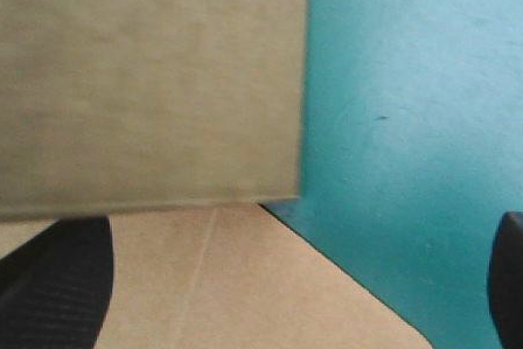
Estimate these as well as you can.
Q1. Relative to the gripper's current aim, how far over and up or down is the flat board at (251, 311)?
A1. 1.8 cm left; 7.7 cm down

Q2. How deep is the flat board at (251, 311) relative to the fingertips, in the gripper's pointing direction?
A2. Around 7.0 cm

